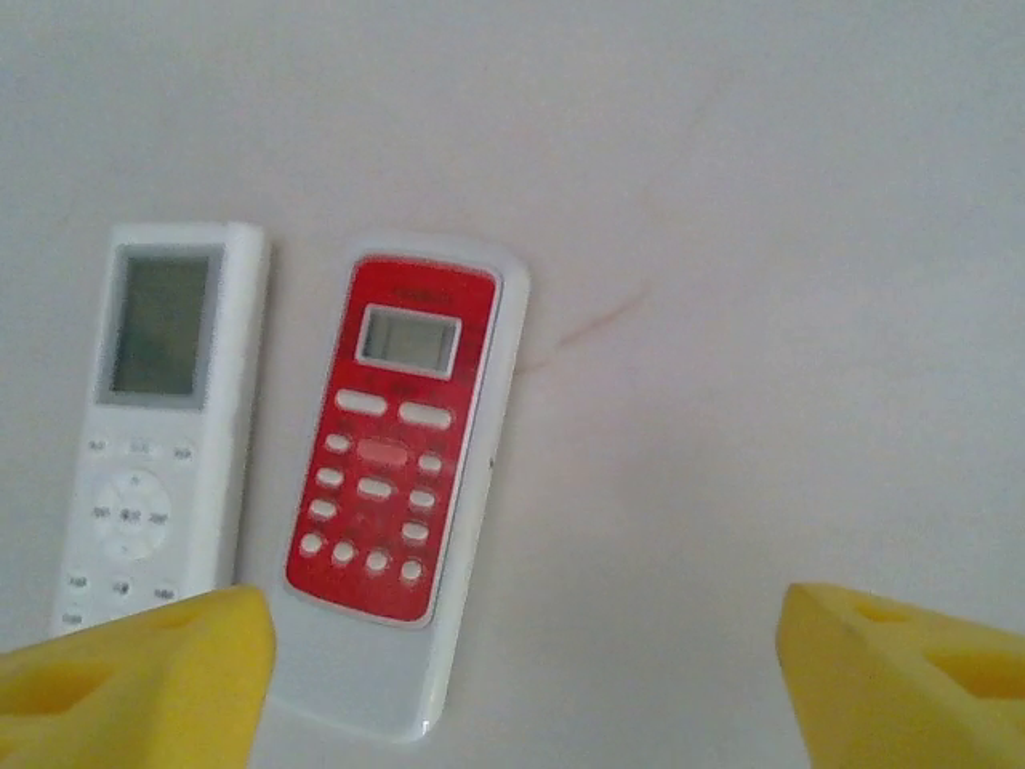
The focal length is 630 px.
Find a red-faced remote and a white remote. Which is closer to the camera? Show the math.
Red-faced remote: pixel (402, 483), depth ≈ 16.9 cm
White remote: pixel (162, 431), depth ≈ 19.0 cm
Comparison: 16.9 < 19.0
Closer: red-faced remote
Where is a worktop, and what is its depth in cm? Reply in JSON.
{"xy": [771, 322], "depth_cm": 16.8}
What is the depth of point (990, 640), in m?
0.07
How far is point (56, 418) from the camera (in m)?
0.22
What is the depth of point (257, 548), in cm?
19.2
